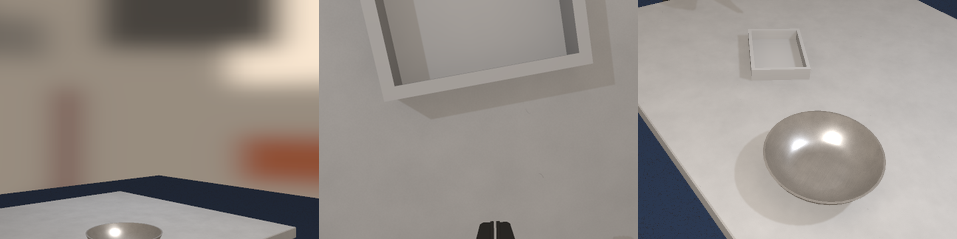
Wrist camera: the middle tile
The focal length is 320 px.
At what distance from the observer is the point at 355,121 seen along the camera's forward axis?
189 mm

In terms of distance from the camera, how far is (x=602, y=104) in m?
0.193

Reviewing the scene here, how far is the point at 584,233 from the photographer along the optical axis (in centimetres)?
20.5

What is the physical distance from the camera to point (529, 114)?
0.192 meters

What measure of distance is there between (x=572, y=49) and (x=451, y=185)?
0.345 ft

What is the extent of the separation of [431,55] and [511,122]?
0.061 m

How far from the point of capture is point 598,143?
0.197 m

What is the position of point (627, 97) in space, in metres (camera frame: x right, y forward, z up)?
(0.091, 0.193, 0.013)

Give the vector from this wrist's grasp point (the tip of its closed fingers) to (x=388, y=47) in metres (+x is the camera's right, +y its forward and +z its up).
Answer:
(-0.051, 0.058, 0.073)

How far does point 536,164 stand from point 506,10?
0.092 metres

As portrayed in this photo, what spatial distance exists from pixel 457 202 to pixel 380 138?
2.33 inches

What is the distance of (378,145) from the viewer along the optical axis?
191 millimetres

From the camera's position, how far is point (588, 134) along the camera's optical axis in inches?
7.71

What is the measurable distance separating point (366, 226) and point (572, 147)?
0.134m

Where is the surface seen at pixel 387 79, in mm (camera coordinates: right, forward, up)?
(-44, 162, 20)

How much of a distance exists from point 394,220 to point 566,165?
110 millimetres

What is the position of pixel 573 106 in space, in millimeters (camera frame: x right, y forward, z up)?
(57, 193, 8)

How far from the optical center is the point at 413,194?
197 millimetres

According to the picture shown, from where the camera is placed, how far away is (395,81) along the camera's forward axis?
0.550 feet
